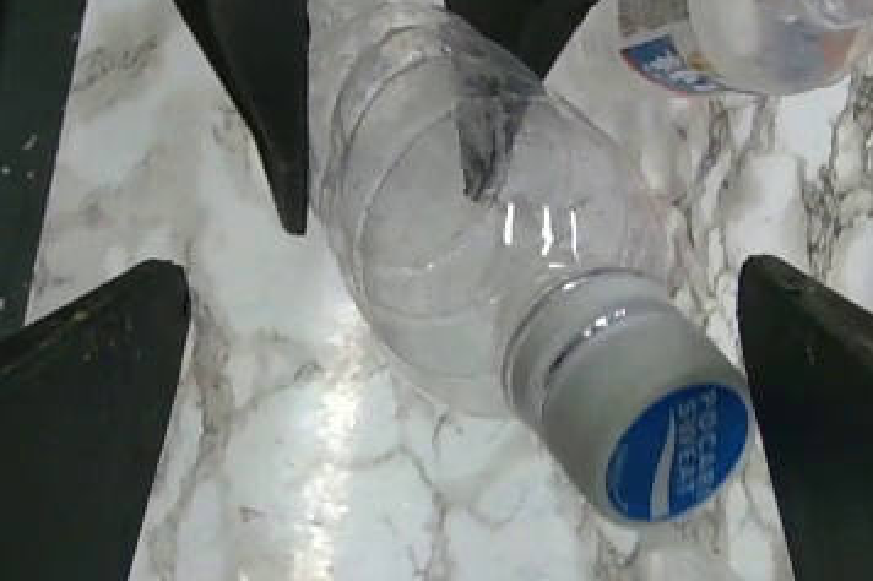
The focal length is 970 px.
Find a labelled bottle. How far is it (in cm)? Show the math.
Location: (494, 224)
Opposite edges: (403, 369), (604, 134)
Size in the image = sqrt((604 - 403)^2 + (369 - 134)^2) = 309 px
True size: about 5.8 cm
Distance = focal length * true size / size in the image = 970 * 5.8 / 309 = 18.2 cm
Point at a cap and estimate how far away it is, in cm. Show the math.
Location: (641, 408)
Opposite edges: (538, 303), (717, 492)
Size in the image = sqrt((717 - 538)^2 + (492 - 303)^2) = 260 px
True size: about 3.8 cm
Distance = focal length * true size / size in the image = 970 * 3.8 / 260 = 14.2 cm
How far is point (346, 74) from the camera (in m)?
0.230
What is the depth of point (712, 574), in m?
0.498
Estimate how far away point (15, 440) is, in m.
0.097
